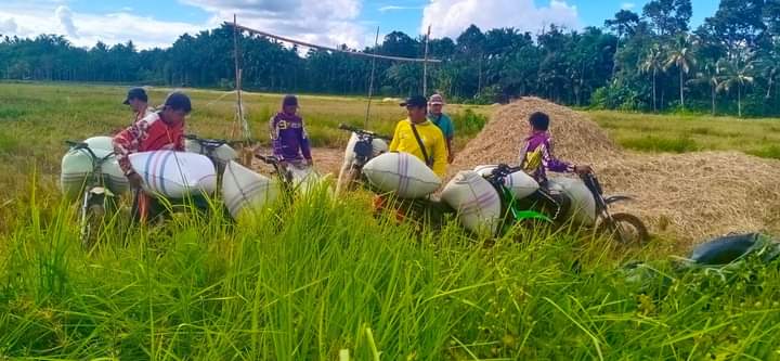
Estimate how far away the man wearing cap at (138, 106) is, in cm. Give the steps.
Endpoints: (130, 88), (146, 115)
Physical size ≈ 29.7 cm
Apparent size = √((146 - 130)² + (115 - 88)²) = 31 px
Focal length ≈ 620 px
Distance from the camera = focal length · physical size / apparent size = 620 · 29.7 / 31 = 594.0 cm
